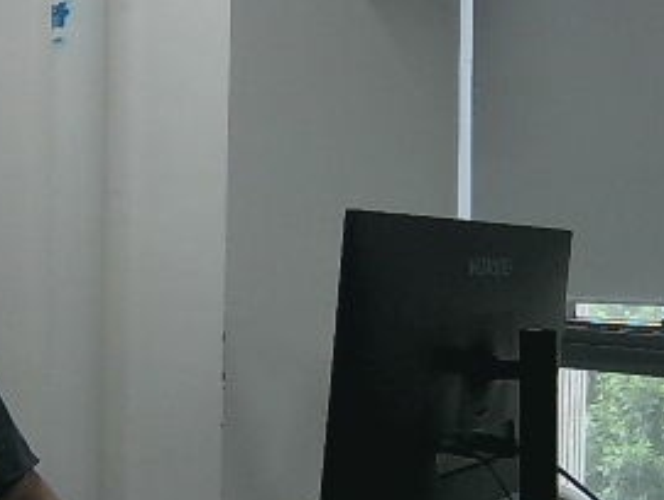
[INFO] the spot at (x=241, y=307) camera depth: 7.9 feet.
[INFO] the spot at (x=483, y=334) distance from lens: 4.0 feet.
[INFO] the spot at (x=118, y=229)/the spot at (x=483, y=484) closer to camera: The spot at (x=483, y=484).
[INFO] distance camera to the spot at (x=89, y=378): 8.4 feet.
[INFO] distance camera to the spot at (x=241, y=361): 7.9 feet.
